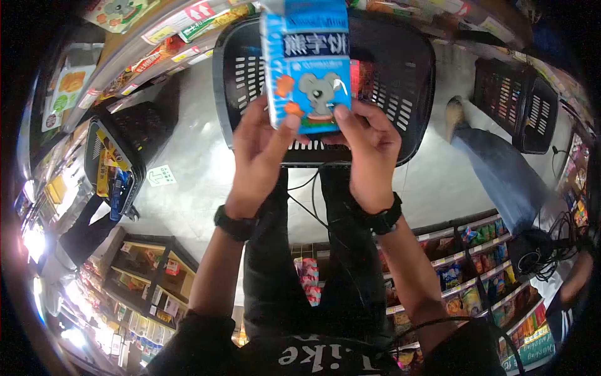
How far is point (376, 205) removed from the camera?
0.228 metres

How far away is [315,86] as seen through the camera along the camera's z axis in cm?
17.2

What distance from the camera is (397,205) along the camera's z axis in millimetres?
237

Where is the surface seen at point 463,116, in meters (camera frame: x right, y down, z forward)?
(0.805, -0.387, 0.698)

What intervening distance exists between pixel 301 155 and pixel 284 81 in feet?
1.140

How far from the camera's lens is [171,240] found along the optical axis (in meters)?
1.394

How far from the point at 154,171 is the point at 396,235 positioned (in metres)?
1.375

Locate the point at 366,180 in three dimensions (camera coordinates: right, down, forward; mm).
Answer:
(67, -13, 213)

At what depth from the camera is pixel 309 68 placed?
15.9 cm

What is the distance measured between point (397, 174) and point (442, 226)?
0.688 m

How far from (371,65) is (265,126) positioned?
57.8 cm

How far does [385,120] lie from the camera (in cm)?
20.8

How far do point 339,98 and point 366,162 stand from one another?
7.4 cm

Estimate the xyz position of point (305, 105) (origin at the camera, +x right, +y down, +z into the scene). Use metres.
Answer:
(-0.003, -0.088, 0.185)

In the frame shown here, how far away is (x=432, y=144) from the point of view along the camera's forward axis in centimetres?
87.9

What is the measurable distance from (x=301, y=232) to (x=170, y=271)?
1287 millimetres

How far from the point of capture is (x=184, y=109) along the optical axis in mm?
762

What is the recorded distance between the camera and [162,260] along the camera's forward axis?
4.252 ft
